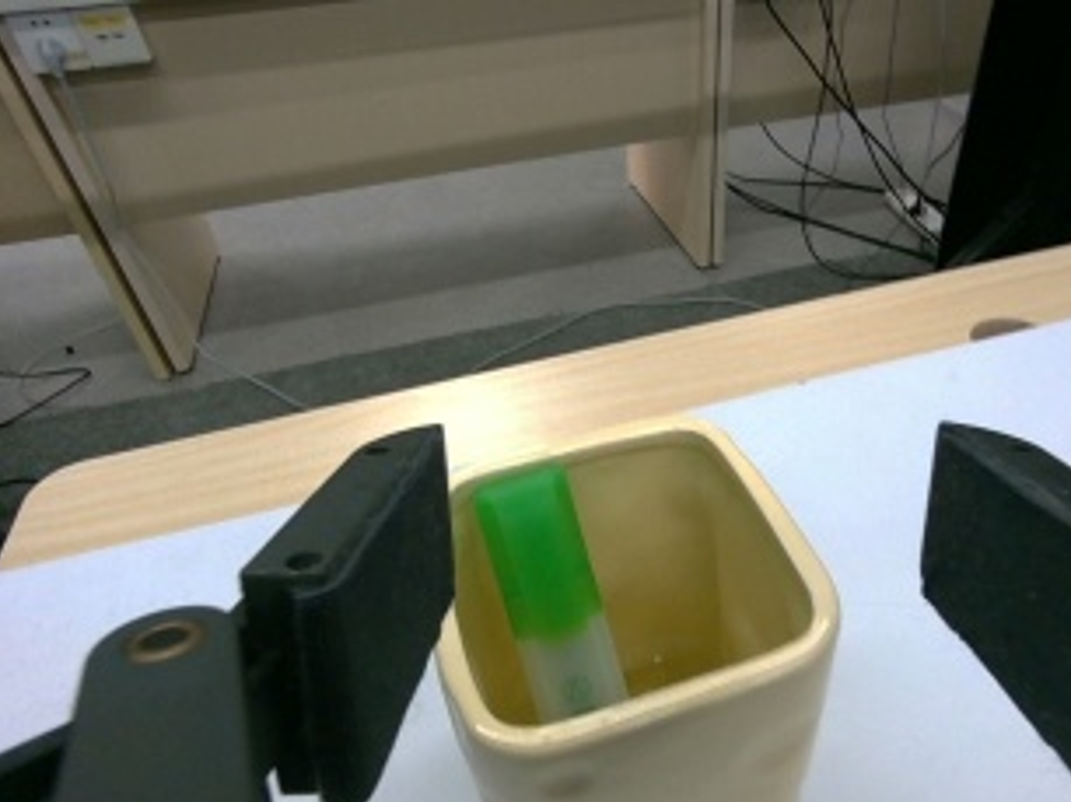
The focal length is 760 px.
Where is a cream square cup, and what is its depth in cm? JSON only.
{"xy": [659, 744], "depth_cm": 15.0}
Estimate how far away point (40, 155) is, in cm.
121.7
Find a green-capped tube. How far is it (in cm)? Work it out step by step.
Pixel: (547, 579)
Endpoints: (506, 604), (593, 579)
Apparent size = √((593 - 506)² + (604 - 579)²) = 91 px
Actual size ≈ 2.2 cm
Depth = focal length × actual size / apparent size = 760 × 2.2 / 91 = 18.4 cm
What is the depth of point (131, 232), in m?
1.38
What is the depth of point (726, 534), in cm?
22.1
